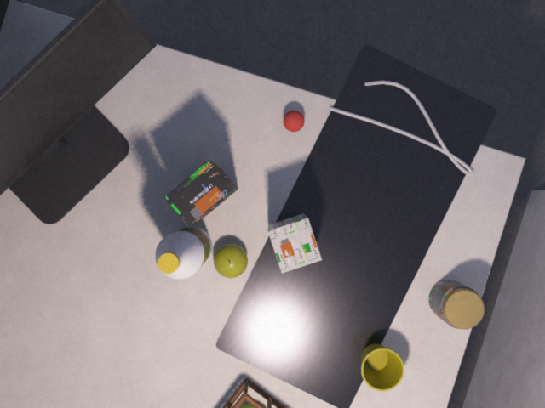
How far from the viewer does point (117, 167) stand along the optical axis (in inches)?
52.11

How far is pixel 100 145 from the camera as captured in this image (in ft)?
4.31

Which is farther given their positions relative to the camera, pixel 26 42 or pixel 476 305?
pixel 26 42

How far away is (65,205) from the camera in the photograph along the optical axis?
1315mm

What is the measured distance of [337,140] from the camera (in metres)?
1.32

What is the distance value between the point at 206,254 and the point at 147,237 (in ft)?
0.55

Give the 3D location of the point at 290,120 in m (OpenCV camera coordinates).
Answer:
(0.033, -0.152, 1.283)

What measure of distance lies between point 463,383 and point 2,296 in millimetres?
1246

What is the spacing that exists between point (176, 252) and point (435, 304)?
0.49m

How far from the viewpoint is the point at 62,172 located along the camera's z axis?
1.31 metres

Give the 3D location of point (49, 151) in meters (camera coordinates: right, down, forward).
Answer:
(-0.396, -0.093, 1.262)

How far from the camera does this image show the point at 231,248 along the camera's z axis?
4.196 ft

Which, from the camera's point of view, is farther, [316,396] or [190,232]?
[316,396]

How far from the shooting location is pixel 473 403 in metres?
1.89

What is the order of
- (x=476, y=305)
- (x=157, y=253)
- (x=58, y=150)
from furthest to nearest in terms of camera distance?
(x=58, y=150) > (x=476, y=305) > (x=157, y=253)

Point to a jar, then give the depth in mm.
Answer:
(456, 304), 1214 mm

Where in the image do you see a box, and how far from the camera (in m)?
(201,193), 1.142 m

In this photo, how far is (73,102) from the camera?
1104 mm

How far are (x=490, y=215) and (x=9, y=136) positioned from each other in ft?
2.79
